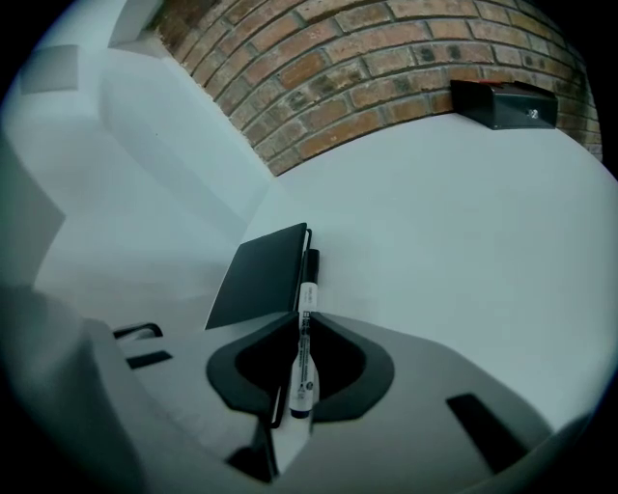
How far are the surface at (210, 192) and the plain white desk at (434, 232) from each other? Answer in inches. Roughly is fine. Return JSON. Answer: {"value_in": 15}
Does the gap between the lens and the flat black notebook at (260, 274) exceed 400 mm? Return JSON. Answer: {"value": false}
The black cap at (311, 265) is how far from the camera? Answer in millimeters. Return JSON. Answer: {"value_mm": 139}
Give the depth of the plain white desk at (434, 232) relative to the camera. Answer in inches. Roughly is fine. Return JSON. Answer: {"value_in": 4}
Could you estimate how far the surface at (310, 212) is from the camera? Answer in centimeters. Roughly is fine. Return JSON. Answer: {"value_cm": 22}
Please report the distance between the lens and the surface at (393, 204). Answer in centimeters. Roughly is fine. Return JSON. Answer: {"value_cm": 15}
